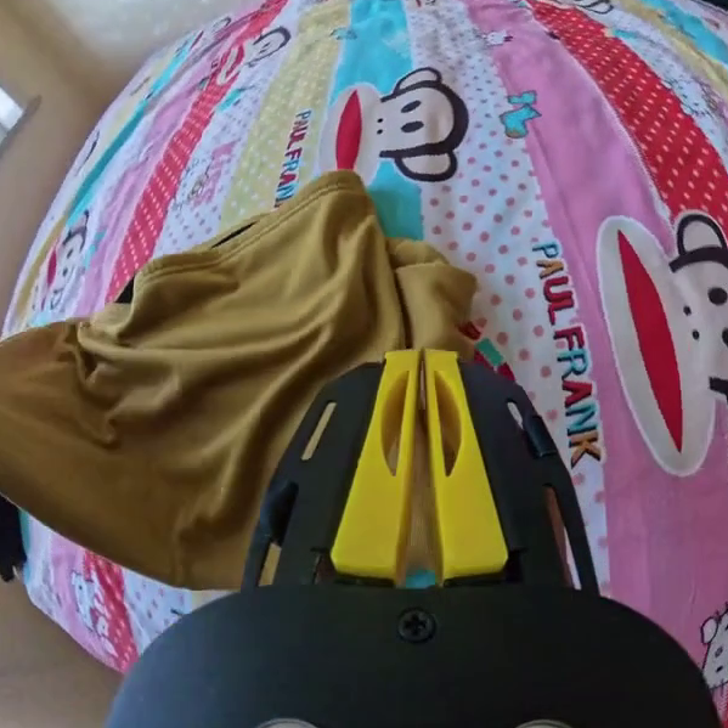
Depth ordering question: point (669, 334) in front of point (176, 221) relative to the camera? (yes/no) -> yes
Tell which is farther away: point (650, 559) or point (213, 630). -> It's point (650, 559).
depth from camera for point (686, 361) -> Maybe 172 millimeters.
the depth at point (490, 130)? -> Around 282 millimeters.
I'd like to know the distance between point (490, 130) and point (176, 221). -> Just about 388 millimeters.
